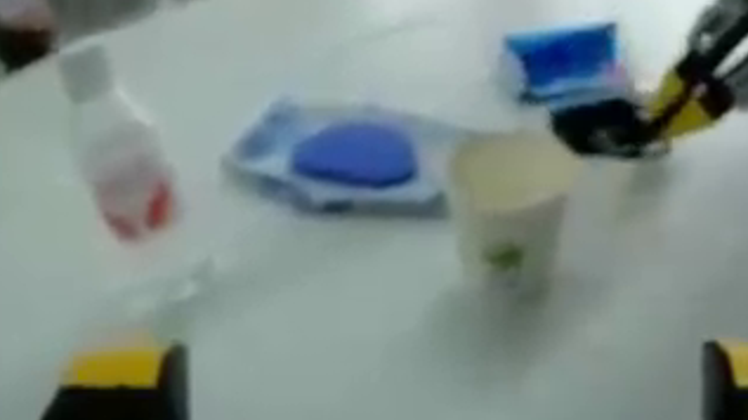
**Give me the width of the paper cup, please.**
Something like 0.058 meters.

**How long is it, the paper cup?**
About 0.089 meters, I think.

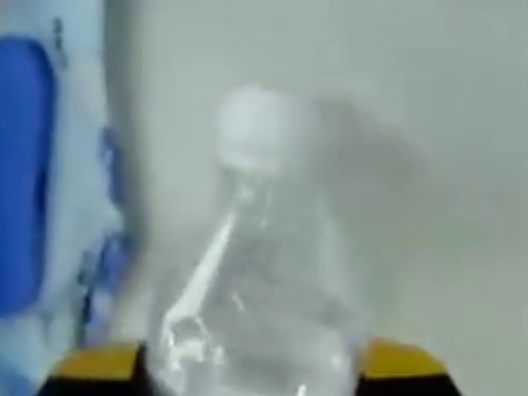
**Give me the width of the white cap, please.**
Something like 0.031 meters.

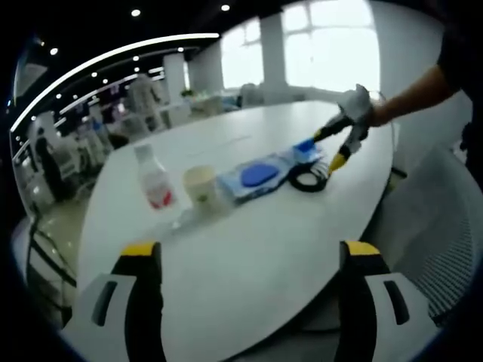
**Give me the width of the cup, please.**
Something like 0.058 meters.

